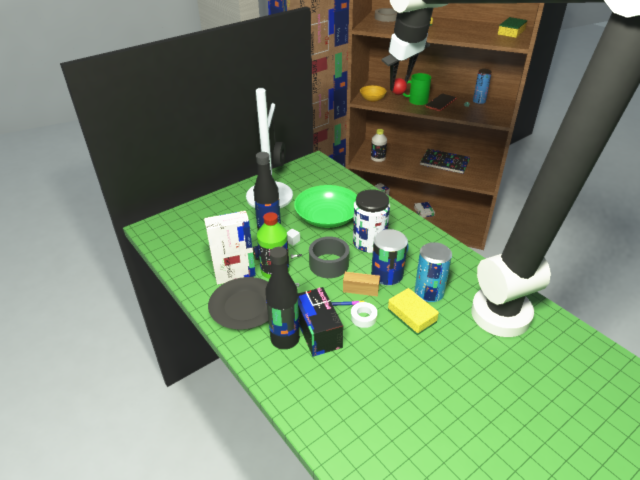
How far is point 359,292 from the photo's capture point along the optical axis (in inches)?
45.90

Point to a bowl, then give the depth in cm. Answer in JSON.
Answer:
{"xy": [326, 205], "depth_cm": 142.5}

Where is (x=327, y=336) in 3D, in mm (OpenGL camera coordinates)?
(14, -186, -1014)

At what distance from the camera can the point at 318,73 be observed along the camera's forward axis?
2304mm

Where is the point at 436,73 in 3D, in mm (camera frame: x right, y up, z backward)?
(501, 716, -2266)

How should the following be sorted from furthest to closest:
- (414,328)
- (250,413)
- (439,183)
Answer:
1. (439,183)
2. (250,413)
3. (414,328)

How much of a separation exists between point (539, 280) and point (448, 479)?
1.336ft

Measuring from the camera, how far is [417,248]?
4.231 feet

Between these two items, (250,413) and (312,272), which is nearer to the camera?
(312,272)

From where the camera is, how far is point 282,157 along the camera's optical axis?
1493 mm

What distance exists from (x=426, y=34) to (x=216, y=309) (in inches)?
29.06

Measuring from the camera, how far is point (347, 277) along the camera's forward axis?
3.796 ft

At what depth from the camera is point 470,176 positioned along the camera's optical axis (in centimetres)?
231.4

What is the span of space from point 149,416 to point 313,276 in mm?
933

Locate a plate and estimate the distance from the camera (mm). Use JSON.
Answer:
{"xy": [239, 303], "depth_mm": 1147}

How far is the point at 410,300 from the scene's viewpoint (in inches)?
43.65

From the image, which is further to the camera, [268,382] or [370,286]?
[370,286]

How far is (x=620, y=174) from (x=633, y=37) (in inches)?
101.38

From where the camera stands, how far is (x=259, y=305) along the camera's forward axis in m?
1.141
